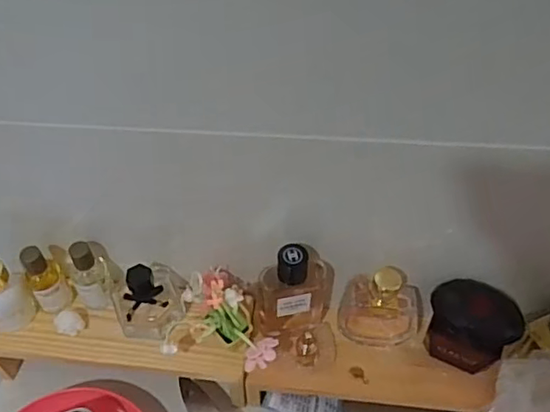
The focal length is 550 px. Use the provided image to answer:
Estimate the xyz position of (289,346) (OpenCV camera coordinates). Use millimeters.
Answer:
(15, 155, 603)

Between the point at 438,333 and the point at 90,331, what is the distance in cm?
36.4

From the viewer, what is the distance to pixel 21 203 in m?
0.566

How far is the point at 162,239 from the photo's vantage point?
0.589 metres

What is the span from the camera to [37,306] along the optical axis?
598 millimetres

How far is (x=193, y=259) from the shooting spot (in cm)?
59.1

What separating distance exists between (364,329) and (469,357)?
0.108 metres

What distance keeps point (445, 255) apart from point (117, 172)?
343 millimetres

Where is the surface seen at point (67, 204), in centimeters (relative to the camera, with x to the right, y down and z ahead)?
(-22.5, -0.2, 57.7)

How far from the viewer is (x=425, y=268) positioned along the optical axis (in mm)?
562

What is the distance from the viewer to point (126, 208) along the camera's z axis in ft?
1.904

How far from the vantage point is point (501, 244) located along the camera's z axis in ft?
1.749

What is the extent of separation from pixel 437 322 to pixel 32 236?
1.424 ft

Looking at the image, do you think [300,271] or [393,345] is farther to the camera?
[393,345]

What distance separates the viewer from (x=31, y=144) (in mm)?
544

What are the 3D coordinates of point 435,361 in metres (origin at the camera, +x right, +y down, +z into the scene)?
(0.168, 0.163, 0.585)

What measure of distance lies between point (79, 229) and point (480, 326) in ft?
1.386

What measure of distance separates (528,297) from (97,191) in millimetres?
464

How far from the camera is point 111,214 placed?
58.4 cm

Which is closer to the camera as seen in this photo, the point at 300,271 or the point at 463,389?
the point at 300,271

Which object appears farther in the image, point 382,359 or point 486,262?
point 382,359
